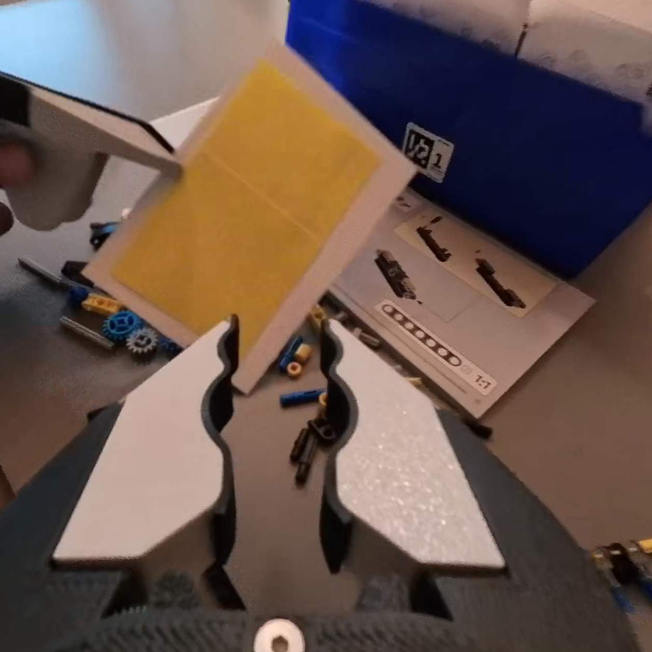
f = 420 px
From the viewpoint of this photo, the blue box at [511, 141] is 0.273 metres away.
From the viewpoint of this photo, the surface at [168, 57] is 0.460 metres away.
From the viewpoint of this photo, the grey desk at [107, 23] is 0.502 metres away.
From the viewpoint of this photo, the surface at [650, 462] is 0.219 metres away.
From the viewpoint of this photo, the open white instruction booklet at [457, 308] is 0.265 metres away.
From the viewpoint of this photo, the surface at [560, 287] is 0.287 metres away.
